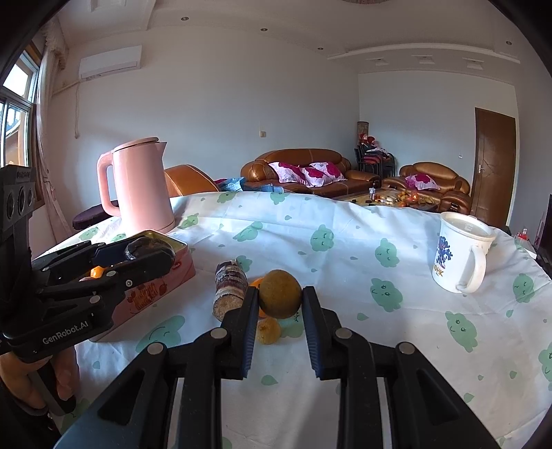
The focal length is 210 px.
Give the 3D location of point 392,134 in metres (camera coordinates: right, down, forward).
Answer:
(2.290, -2.078, 3.450)

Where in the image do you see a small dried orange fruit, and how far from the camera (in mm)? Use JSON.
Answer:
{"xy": [267, 330], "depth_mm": 182}

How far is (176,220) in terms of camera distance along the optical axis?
1.666 feet

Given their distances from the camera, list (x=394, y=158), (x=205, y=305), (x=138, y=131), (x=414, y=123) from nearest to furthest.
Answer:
(x=205, y=305)
(x=138, y=131)
(x=414, y=123)
(x=394, y=158)

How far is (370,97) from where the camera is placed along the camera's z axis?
3.498 meters

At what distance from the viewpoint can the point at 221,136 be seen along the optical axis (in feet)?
8.086

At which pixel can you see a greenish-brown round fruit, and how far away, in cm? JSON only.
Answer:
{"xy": [279, 300], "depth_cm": 10.9}

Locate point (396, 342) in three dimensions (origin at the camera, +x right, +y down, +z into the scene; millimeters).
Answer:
(119, 105, 171)

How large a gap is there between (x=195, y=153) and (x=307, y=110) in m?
2.032

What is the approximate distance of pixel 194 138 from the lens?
7.402 feet

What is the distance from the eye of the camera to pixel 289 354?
175 millimetres

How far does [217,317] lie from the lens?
0.679ft

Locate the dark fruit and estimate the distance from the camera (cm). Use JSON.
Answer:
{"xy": [145, 247], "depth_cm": 14.2}

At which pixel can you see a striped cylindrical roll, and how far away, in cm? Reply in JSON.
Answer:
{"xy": [229, 290], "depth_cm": 21.3}

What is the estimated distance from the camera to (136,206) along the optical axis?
39.2 cm

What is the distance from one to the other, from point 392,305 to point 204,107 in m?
2.819

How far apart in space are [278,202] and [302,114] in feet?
10.765

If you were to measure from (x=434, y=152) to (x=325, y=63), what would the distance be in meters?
2.628

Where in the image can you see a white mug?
[462, 255]

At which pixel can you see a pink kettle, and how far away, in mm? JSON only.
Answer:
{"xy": [137, 186], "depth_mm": 378}

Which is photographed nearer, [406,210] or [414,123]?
[406,210]

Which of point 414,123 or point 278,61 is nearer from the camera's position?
point 278,61

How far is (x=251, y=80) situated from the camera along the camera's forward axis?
2.373m
